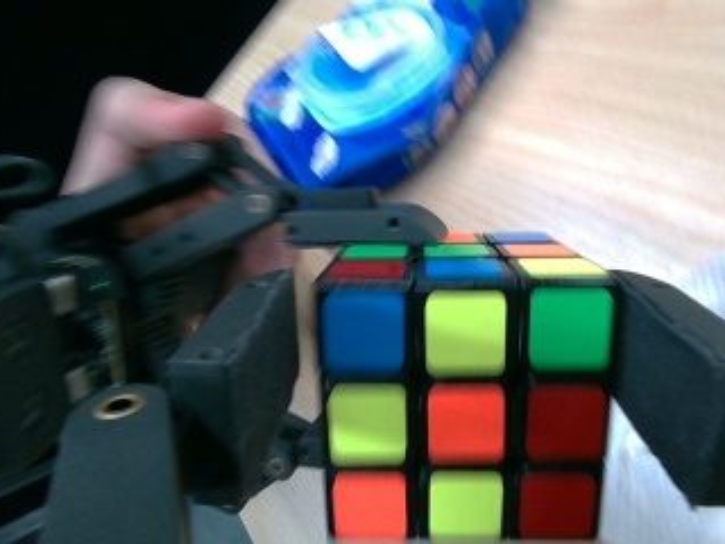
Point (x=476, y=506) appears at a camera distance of 8 centimeters.
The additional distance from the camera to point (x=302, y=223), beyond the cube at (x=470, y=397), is 5 centimeters.
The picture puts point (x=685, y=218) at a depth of 19 centimeters.
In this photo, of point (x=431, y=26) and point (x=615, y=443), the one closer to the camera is point (x=615, y=443).
